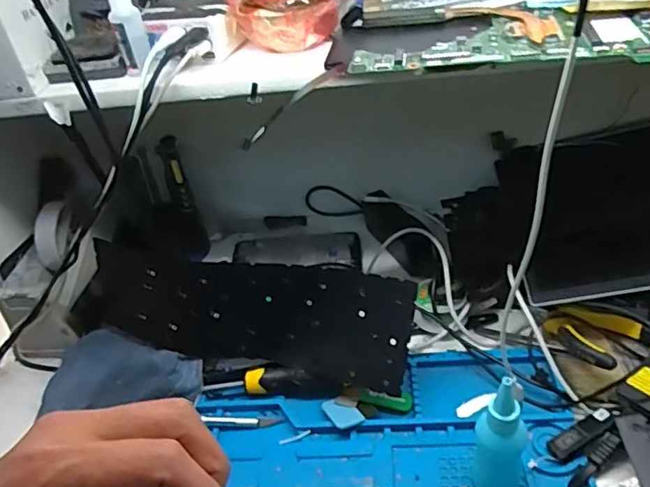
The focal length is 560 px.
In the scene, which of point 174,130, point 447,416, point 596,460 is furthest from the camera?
point 174,130

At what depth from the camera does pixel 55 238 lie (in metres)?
0.617

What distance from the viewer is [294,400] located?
52.0cm

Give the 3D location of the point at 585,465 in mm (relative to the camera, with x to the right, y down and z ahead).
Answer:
(204, 174, 437)

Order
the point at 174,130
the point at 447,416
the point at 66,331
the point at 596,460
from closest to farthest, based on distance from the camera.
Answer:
the point at 596,460 < the point at 447,416 < the point at 66,331 < the point at 174,130

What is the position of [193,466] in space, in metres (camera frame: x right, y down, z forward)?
(-0.057, 0.096, 0.238)

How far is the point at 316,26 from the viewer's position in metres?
0.447

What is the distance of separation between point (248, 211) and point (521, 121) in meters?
0.360

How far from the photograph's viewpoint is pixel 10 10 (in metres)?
0.427

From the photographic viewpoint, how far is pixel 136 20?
45.0cm

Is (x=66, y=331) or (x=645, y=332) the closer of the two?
(x=645, y=332)

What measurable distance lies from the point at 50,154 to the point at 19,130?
69 millimetres

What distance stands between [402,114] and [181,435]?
0.560 meters

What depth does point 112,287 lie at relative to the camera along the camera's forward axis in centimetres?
65.1

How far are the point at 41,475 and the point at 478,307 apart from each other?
1.462ft

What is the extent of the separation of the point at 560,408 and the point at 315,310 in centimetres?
22.8

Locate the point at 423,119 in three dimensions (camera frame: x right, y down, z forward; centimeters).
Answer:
(12.7, -16.0, 72.4)

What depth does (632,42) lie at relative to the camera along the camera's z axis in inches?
14.45

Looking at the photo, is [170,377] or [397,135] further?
[397,135]

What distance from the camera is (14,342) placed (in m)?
0.580

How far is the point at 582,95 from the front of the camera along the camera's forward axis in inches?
24.03

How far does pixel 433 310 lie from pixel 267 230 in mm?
273

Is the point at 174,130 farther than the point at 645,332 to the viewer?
Yes
